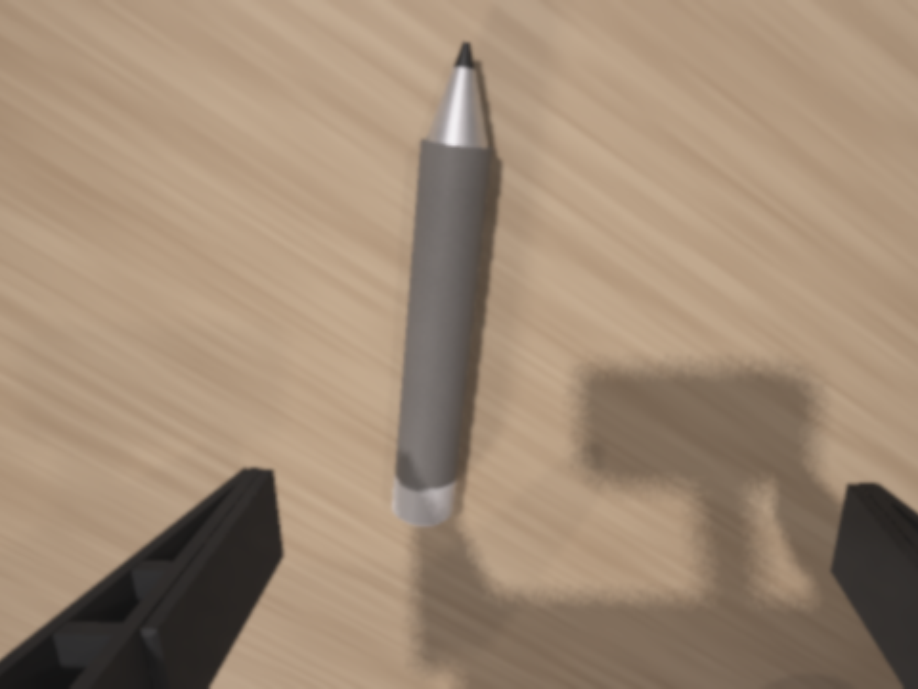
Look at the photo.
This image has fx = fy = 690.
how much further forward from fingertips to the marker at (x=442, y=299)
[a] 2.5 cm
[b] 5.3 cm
b

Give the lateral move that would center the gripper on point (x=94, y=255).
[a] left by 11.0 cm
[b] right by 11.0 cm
a

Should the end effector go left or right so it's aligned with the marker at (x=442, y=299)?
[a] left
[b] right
a

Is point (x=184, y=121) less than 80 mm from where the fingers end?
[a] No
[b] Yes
a

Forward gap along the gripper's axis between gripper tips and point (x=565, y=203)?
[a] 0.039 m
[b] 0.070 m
b

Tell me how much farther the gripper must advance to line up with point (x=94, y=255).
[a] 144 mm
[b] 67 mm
b

